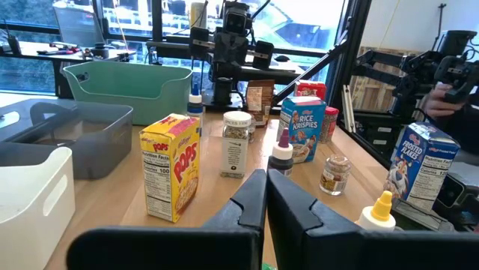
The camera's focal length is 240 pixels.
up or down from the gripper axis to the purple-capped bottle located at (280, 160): down
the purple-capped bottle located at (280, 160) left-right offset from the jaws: right 4 cm
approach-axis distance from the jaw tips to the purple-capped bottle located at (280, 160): 20 cm
